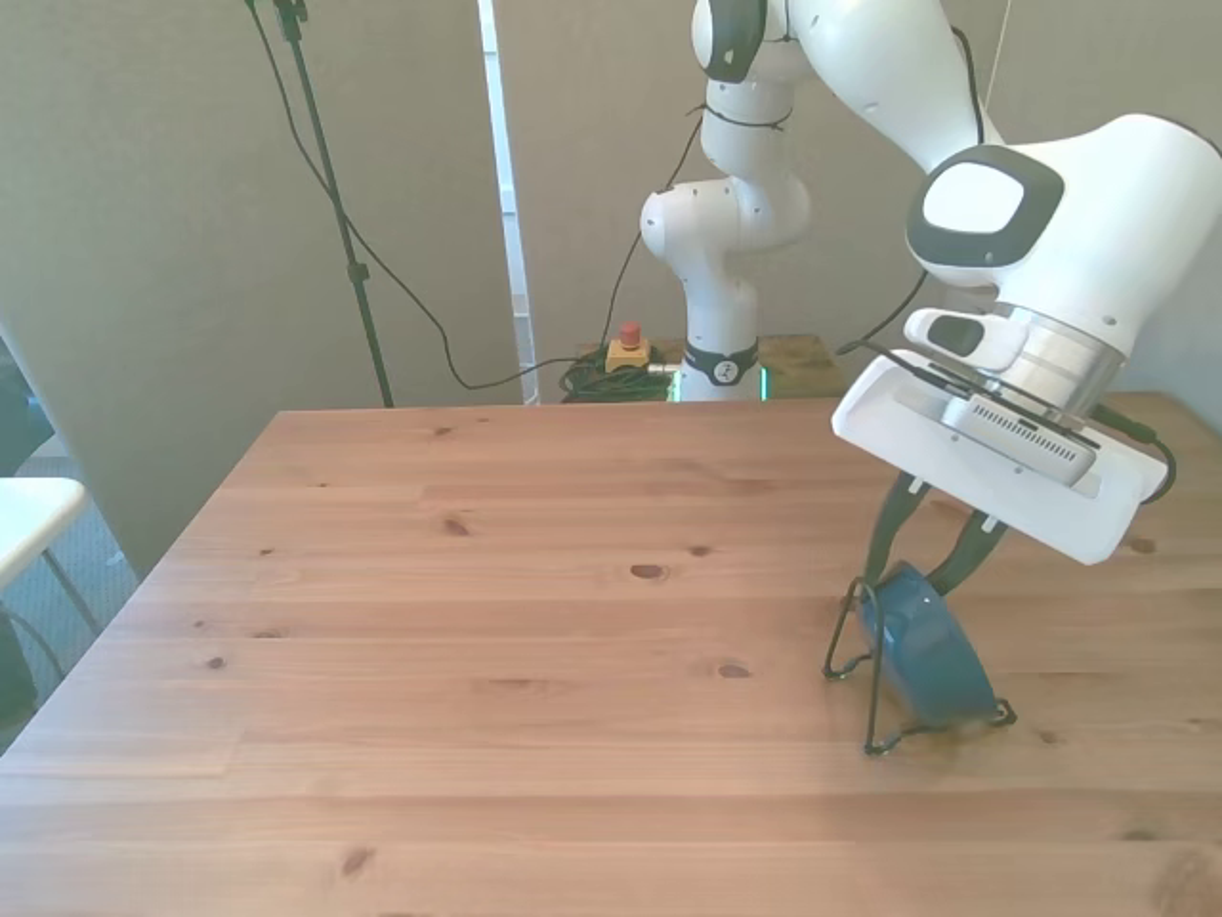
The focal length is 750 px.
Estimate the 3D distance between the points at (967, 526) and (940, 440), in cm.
6.6
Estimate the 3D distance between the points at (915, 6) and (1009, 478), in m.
0.385
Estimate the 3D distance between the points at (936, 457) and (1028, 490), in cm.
6.0
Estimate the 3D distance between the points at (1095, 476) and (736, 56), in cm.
53.3
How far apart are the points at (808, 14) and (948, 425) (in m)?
0.394
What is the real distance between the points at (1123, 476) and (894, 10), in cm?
39.9
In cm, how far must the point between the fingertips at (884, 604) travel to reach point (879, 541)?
5.1
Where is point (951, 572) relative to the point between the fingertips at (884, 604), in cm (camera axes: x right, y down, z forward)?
3.6, -2.8, -2.7
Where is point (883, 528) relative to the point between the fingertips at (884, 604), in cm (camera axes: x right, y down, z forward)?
-0.8, -5.7, -1.7
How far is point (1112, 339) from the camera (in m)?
0.449
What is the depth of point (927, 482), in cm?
51.6
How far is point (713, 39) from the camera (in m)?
0.755
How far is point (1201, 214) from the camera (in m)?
0.431
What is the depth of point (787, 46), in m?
0.751
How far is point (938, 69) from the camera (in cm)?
61.5
